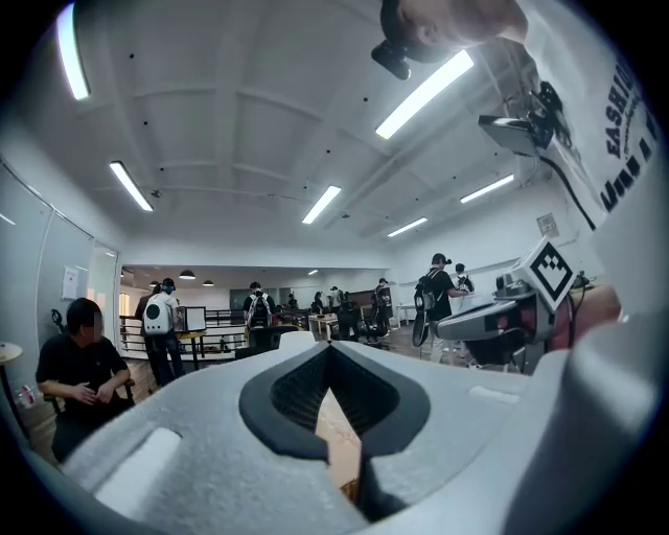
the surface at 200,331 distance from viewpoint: 2.24 metres
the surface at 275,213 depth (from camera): 3.97 metres
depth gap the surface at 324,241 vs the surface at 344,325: 1.59 metres
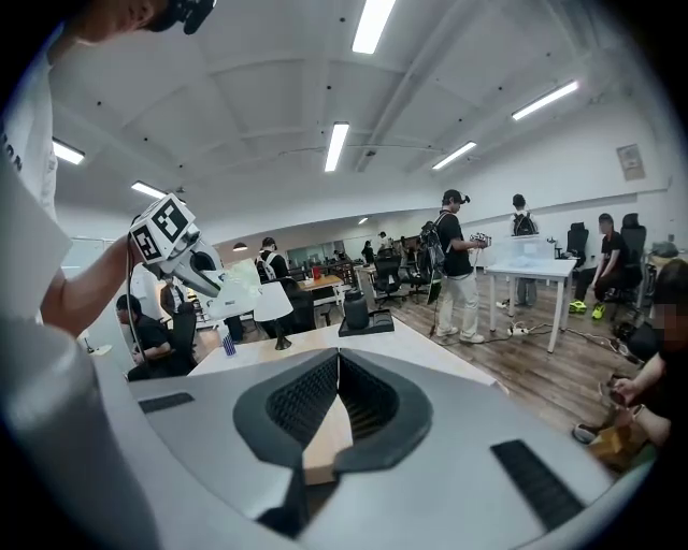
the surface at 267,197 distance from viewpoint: 3.57 metres
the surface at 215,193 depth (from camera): 3.30 metres
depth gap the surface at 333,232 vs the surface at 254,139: 2.35 metres
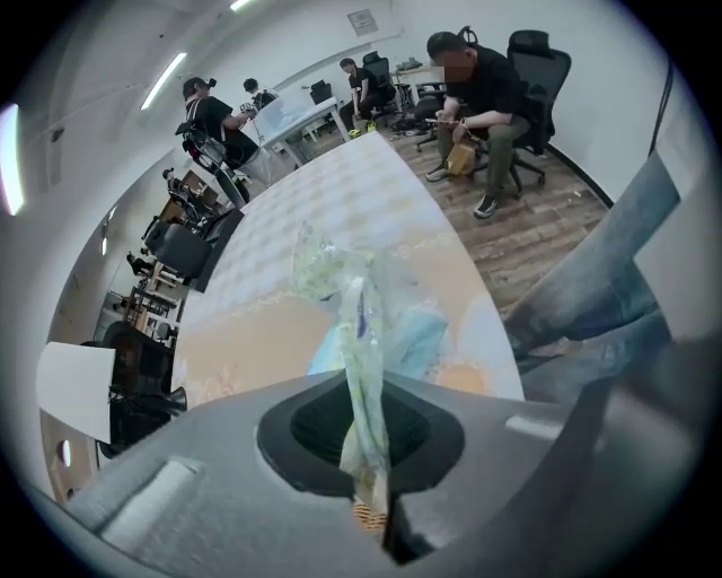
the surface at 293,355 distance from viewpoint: 0.21 metres
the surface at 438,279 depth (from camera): 0.18 metres
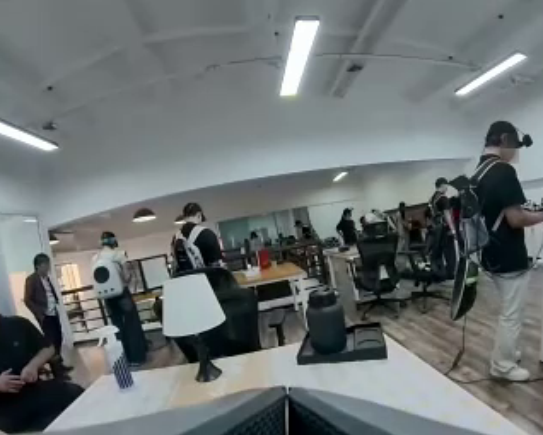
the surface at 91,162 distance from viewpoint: 3.87 metres
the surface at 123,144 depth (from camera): 3.92 metres
